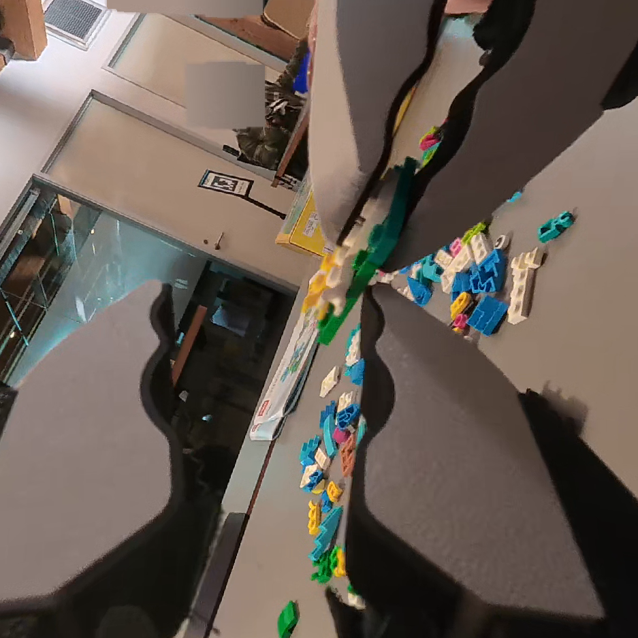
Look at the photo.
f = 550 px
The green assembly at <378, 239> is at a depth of 0.4 ft.
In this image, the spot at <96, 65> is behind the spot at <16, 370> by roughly 2.9 ft.
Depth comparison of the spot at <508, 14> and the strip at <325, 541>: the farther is the strip at <325, 541>.
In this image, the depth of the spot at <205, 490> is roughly 5.4 ft.
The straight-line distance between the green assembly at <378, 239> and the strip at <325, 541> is 0.8 ft.
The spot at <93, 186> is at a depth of 14.0 ft.
